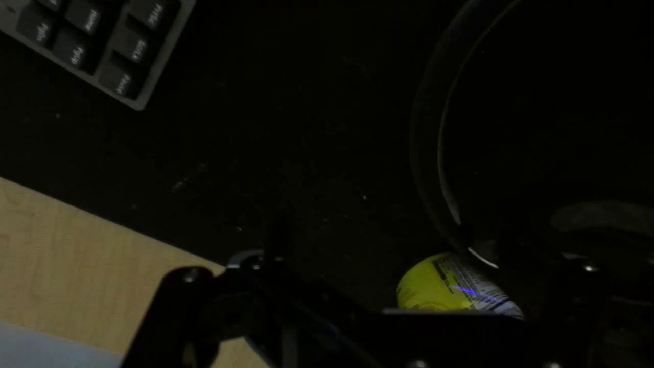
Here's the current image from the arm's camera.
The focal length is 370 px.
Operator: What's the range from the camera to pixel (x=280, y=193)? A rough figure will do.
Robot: 27 cm.
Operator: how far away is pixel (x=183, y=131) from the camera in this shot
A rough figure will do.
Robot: 24 cm.
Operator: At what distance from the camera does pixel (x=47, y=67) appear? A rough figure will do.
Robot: 22 cm.
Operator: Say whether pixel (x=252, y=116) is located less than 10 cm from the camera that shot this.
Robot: No.
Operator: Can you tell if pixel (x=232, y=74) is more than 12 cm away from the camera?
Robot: Yes.
